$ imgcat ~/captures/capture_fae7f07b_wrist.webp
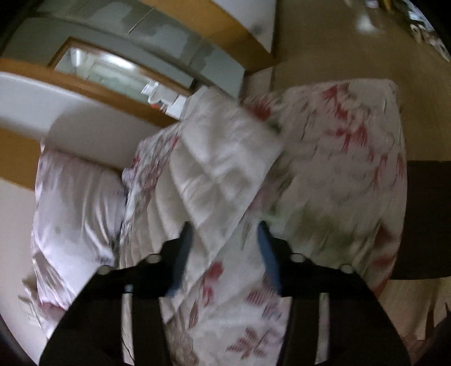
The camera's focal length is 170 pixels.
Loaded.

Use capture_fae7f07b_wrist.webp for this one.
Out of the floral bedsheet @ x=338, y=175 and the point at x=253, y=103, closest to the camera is the floral bedsheet @ x=338, y=175.
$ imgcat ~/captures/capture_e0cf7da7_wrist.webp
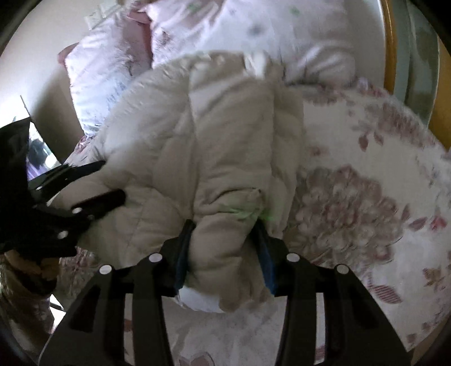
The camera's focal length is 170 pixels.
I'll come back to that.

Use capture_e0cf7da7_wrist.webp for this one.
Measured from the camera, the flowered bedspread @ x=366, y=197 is 137 mm away.
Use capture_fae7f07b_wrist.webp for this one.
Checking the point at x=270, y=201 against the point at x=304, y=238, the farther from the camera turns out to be the point at x=270, y=201.
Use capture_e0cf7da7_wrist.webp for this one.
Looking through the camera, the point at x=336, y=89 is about 301 mm away.
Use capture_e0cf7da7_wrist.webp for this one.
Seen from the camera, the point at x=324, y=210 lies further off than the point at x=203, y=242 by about 57 mm.
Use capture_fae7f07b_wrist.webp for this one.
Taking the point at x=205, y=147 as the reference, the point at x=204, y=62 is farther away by 869 mm.
